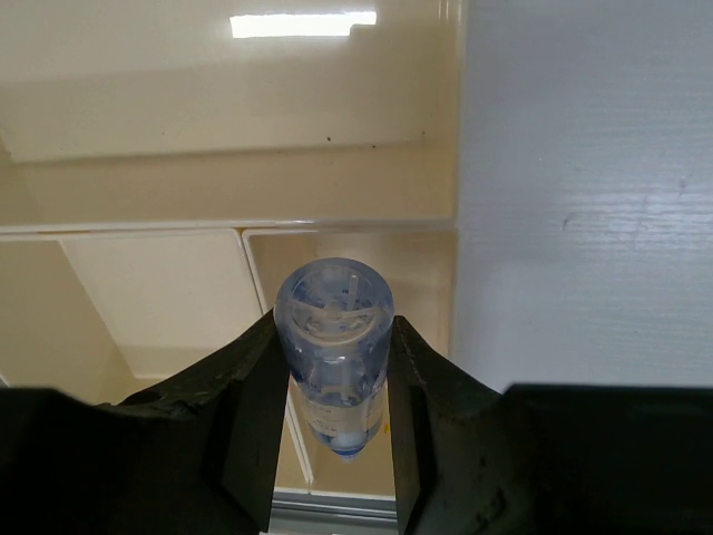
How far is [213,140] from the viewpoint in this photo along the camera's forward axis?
0.206 meters

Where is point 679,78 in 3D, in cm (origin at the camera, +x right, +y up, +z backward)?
(12.7, 7.6, -17.0)

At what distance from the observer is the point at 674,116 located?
0.585 ft

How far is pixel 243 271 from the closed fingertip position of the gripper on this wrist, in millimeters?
40

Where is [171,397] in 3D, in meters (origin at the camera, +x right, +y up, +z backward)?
(-0.031, -0.021, -0.073)

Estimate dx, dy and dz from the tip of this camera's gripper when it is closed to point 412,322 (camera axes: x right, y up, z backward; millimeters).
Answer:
(39, -13, -105)

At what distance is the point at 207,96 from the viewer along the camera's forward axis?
0.194 meters

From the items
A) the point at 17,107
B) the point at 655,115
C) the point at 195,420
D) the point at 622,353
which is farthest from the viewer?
the point at 622,353

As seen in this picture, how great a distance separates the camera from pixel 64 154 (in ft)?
0.717

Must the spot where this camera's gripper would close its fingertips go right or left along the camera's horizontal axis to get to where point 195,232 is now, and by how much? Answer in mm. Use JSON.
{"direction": "left", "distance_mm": 50}

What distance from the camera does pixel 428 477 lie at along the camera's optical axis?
0.065 metres

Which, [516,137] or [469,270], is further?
[469,270]

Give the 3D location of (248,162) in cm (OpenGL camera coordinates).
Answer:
(-5.1, 5.2, -20.8)

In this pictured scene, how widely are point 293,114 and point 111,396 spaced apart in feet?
0.752

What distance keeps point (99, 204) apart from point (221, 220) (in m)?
0.064

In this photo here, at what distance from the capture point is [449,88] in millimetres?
181

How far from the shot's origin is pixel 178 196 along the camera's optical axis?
0.177 m

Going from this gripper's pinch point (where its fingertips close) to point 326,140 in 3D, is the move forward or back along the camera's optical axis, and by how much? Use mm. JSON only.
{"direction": "forward", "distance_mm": 50}

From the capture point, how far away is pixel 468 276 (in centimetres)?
23.6

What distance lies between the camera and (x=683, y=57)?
166 millimetres

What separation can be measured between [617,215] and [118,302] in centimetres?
28.5

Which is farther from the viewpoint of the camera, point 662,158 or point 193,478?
point 662,158

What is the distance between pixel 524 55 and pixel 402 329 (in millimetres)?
126

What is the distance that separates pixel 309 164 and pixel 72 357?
18.9cm

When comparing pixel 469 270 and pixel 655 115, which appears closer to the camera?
pixel 655 115

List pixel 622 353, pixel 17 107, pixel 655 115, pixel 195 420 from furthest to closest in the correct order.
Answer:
pixel 622 353 → pixel 17 107 → pixel 655 115 → pixel 195 420

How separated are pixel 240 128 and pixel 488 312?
163 mm
